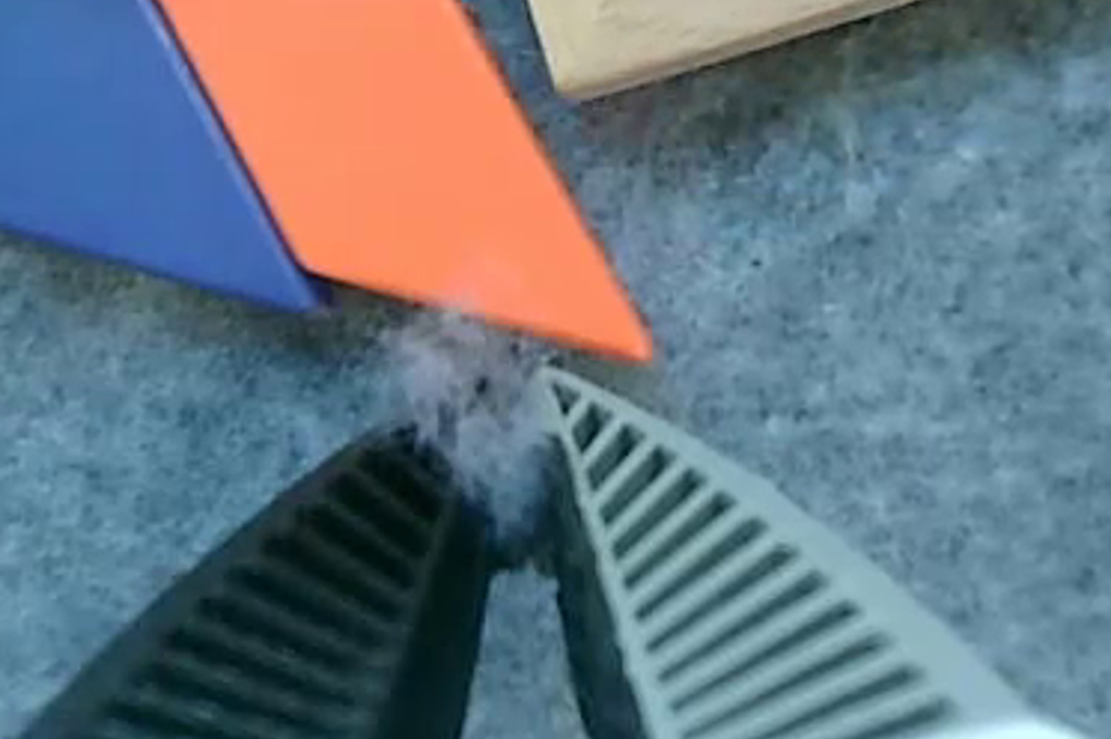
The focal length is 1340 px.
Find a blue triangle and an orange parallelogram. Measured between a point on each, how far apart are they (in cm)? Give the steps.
Blue triangle: at (46, 111), depth ≈ 12.9 cm
Orange parallelogram: at (403, 171), depth ≈ 12.6 cm
Offset in the image plane ≈ 3.5 cm
Depth offset = 12.9 − 12.6 = 0.3 cm
Distance = √(offset in the image plane² + depth offset²) = √(3.5² + 0.3²) = 3.5 cm
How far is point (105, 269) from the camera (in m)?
0.14
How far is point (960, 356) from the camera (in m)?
0.13
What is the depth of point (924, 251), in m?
0.13
